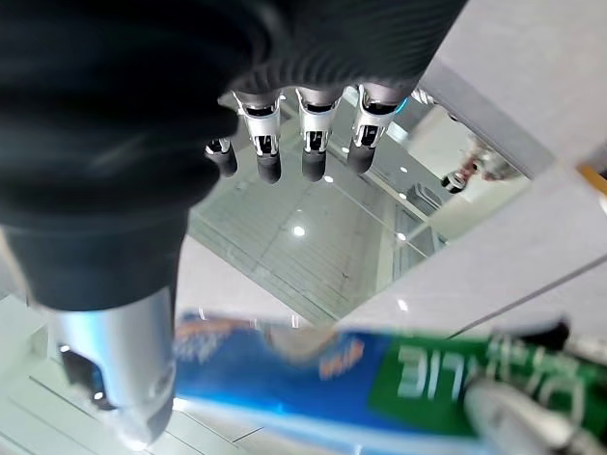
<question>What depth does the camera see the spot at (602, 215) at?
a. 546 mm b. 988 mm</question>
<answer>a.</answer>
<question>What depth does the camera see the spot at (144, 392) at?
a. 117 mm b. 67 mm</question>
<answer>b.</answer>
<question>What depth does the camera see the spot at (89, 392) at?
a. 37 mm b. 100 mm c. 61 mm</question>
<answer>c.</answer>
